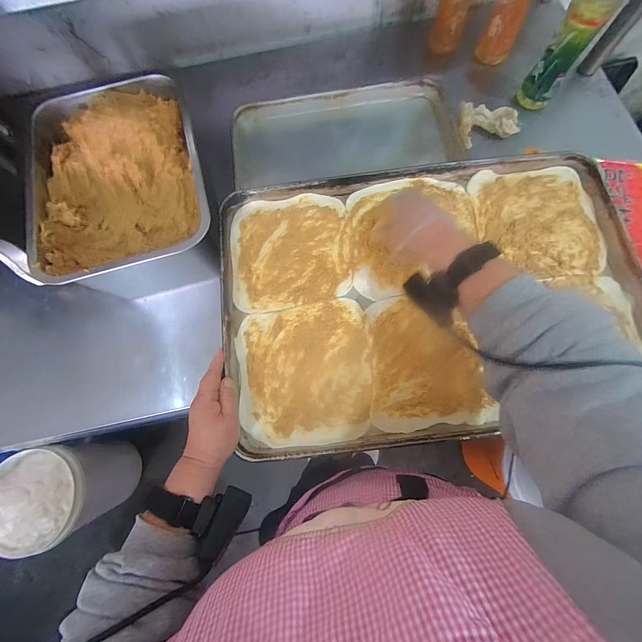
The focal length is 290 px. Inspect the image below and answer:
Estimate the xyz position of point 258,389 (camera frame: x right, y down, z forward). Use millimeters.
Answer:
(-88, 96, 410)

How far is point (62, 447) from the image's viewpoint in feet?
3.14

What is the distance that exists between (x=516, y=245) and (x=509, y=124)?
325 millimetres

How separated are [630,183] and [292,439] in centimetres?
75.1

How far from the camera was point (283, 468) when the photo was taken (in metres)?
1.23

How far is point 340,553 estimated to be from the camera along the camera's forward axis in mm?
208

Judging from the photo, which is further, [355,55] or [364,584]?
[355,55]

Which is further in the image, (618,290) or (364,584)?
(618,290)

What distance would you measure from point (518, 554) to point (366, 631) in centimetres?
9.9

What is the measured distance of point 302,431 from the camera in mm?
395

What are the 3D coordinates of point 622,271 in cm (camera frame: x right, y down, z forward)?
(44.5, -7.3, 42.9)

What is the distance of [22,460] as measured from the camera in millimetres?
920

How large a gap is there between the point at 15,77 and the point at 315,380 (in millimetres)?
1001

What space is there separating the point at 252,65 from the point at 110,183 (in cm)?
47.5

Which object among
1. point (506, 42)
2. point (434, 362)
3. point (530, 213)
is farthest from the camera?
point (506, 42)

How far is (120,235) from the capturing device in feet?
1.64

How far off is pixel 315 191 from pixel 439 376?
13.62 inches

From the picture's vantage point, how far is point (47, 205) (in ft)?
1.50

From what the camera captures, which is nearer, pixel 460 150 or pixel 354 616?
pixel 354 616

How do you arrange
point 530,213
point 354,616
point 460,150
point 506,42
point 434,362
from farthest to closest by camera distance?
point 506,42 > point 460,150 > point 530,213 > point 434,362 > point 354,616

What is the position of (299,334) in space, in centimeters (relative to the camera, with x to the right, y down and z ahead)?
(-3.1, 2.0, 42.5)

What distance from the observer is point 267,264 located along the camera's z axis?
0.46m

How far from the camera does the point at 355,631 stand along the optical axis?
16.3 cm
